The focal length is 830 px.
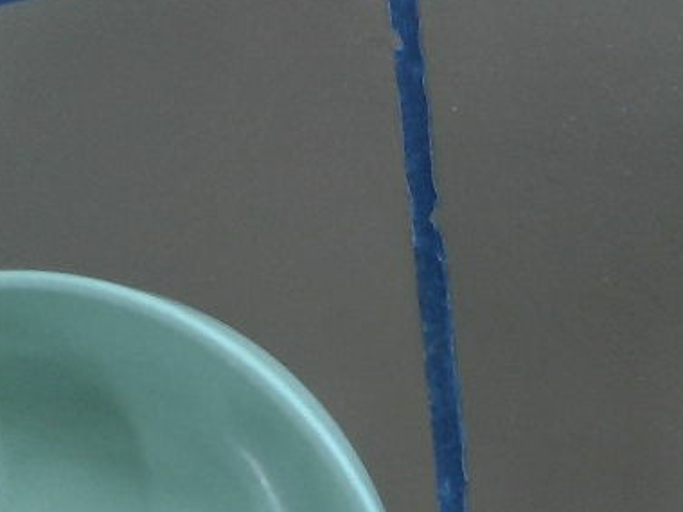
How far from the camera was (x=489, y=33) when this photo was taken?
26.0 cm

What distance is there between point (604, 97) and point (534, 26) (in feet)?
0.103

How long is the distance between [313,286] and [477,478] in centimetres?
7.8

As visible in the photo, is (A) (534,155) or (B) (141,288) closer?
(A) (534,155)

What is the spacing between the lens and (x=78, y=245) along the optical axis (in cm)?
29.8

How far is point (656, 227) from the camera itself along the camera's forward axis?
0.248 metres

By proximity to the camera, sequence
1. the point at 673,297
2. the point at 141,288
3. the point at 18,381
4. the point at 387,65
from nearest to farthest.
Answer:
the point at 18,381 → the point at 673,297 → the point at 387,65 → the point at 141,288

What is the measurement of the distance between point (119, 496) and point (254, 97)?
0.450 feet

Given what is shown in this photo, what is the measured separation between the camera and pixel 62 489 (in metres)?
0.203

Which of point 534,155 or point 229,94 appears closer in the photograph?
point 534,155

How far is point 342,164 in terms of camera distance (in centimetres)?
27.2

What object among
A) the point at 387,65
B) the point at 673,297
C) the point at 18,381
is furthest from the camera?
the point at 387,65

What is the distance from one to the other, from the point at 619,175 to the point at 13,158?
213 millimetres

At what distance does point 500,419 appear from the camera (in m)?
0.260

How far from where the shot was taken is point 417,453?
26.6 centimetres

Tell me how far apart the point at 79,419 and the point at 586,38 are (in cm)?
18.1

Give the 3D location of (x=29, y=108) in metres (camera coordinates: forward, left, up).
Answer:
(0.303, 0.115, 0.054)

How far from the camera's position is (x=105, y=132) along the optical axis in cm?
29.5

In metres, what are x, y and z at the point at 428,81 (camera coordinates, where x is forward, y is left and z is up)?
(0.265, -0.028, 0.056)

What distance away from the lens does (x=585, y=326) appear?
25.3 cm

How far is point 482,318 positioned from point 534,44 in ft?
0.287

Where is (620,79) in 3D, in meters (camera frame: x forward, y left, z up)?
(0.250, -0.085, 0.054)

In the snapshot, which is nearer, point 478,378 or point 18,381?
point 18,381
